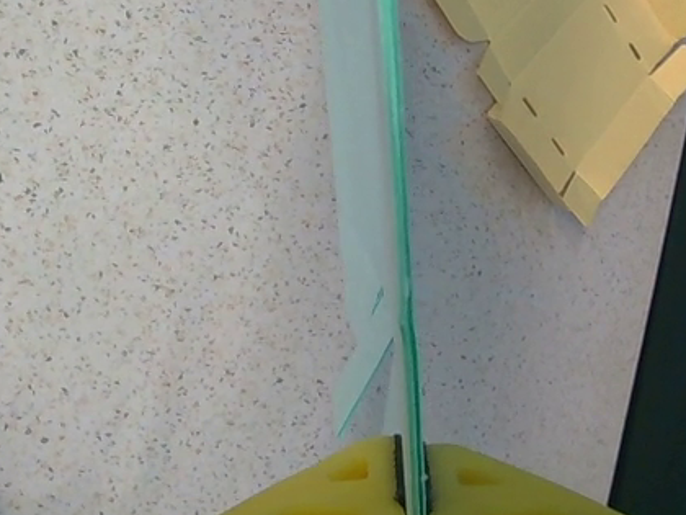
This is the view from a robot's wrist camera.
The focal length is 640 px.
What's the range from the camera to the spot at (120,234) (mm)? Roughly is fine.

~391 mm

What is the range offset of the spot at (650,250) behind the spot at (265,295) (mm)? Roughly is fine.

~214 mm

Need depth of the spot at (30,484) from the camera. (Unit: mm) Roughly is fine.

~382 mm

